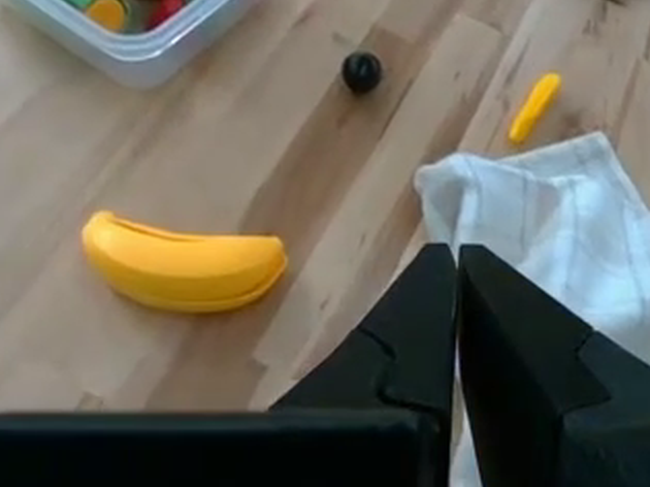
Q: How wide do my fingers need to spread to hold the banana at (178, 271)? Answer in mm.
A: 35 mm
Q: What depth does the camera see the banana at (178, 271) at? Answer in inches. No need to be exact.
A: 12 in
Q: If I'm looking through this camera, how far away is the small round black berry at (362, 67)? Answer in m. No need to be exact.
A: 0.41 m
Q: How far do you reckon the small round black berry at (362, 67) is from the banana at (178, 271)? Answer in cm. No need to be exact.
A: 17 cm
